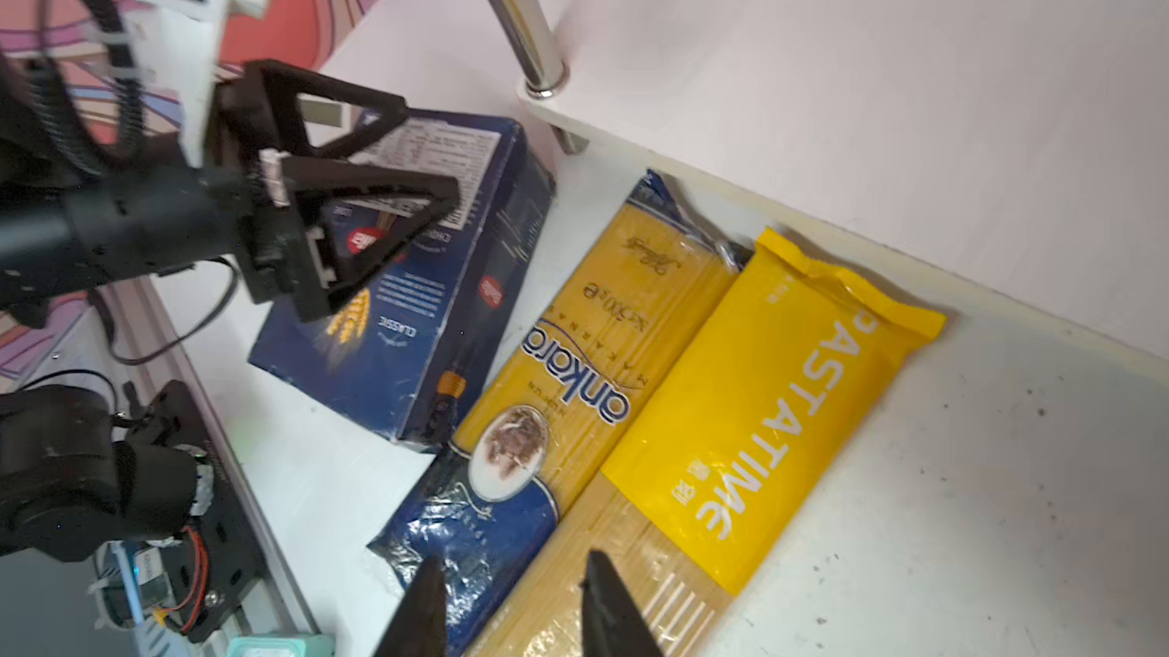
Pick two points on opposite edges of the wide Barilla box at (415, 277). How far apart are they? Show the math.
Actual size ≈ 19.7 cm
Edges: (342, 414), (500, 118)
Size in the image = sqrt((500 - 342)^2 + (414 - 118)^2) = 336 px
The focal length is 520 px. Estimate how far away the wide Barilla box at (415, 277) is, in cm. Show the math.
Depth = focal length * actual size / size in the image = 520 * 19.7 / 336 = 30.5 cm
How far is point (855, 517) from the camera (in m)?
0.246
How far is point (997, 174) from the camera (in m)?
0.229
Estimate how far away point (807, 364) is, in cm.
26.7
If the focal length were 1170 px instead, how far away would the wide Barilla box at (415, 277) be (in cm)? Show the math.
Depth = focal length * actual size / size in the image = 1170 * 19.7 / 336 = 68.6 cm
